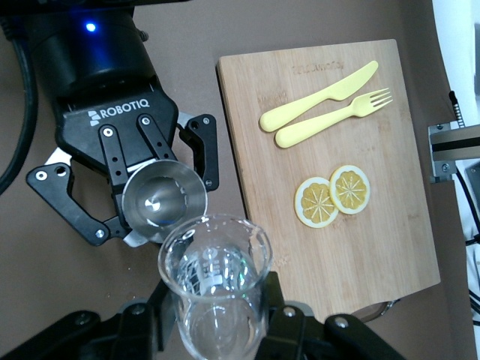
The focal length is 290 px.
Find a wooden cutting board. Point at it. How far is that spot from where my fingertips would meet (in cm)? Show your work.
Where the fingertips would meet: at (222, 287), depth ≈ 16.4 cm
Wooden cutting board: at (373, 256), depth ≈ 35.8 cm
Ahead = object depth - fingertip depth = 35.8 - 16.4 = 19.4 cm
Right of the fingertips ≈ 17.5 cm
Down from the fingertips ≈ 3.4 cm
Straight-line distance = sqrt(ahead^2 + right^2 + down^2) = sqrt(19.4^2 + 17.5^2 + 3.4^2) = 26.3 cm
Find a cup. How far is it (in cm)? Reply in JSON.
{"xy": [215, 258], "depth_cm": 15.2}
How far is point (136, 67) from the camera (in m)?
0.171
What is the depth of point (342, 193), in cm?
34.1
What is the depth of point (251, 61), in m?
0.323
